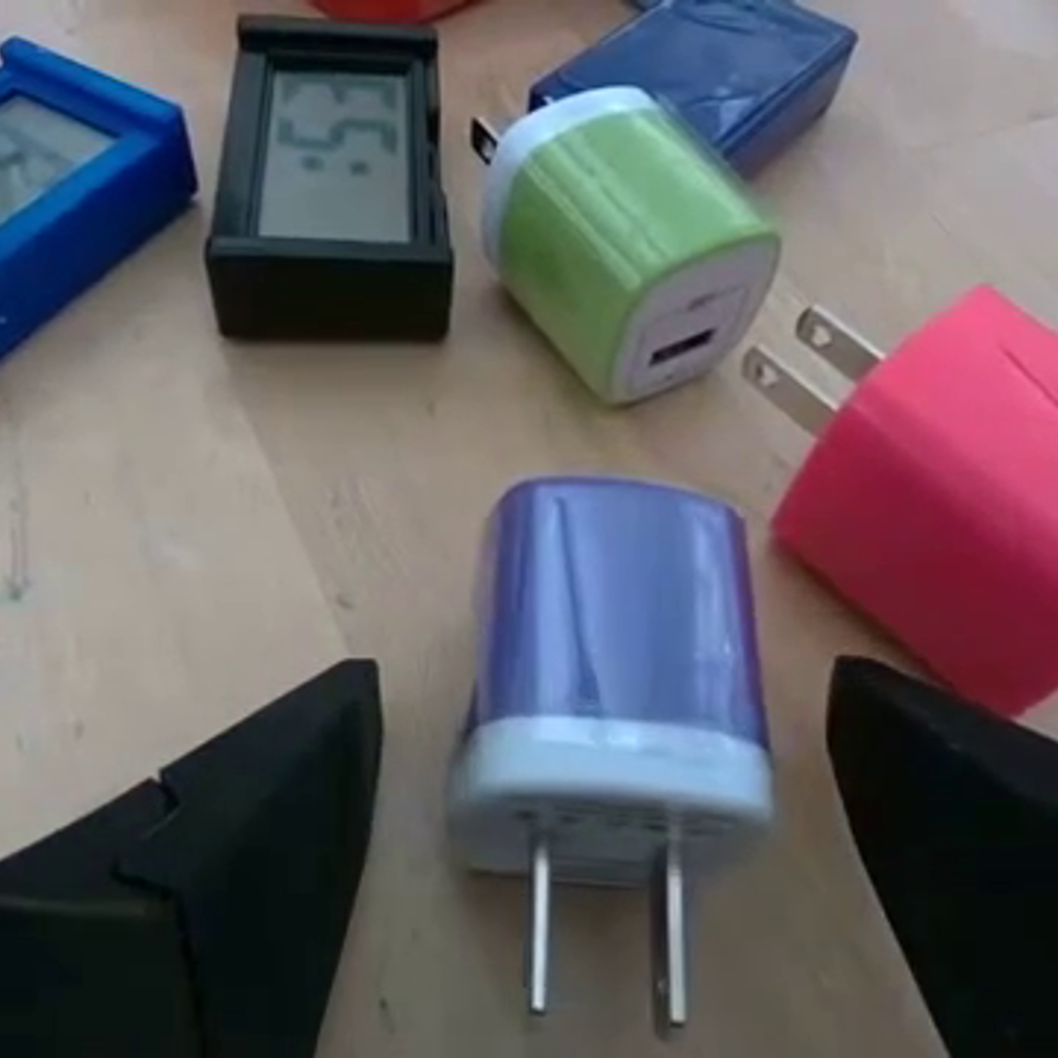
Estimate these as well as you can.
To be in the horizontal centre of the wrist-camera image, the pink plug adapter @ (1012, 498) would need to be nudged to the left.
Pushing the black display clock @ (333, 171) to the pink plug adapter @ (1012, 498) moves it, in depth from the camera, closer
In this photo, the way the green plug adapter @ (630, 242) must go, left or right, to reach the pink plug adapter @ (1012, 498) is right.
